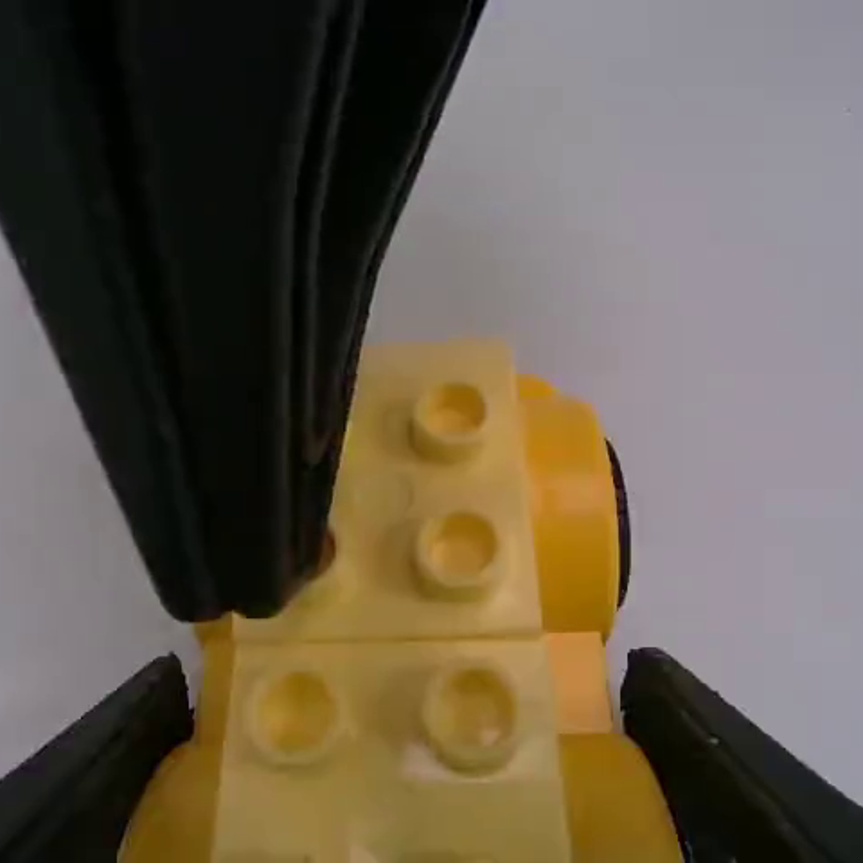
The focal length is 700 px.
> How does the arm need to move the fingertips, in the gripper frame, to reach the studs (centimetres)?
Right by 0.5 cm, up by 3.1 cm and back by 1.2 cm
